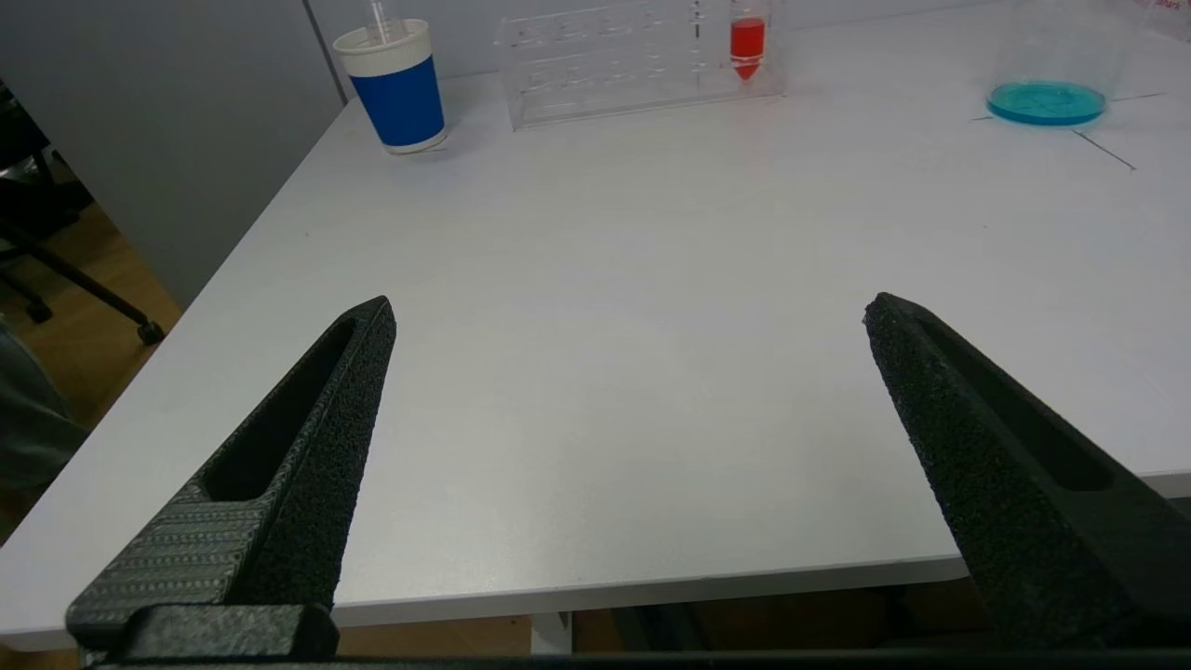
<question>Looking at the picture, what's the actual width of the blue-sleeved paper cup? Reply in plain English.</question>
<answer>Around 6.6 cm, I'd say.</answer>
<question>How far off is the blue-sleeved paper cup from whoever took this picture? Reply in plain English.</question>
<answer>Around 48.1 cm.</answer>
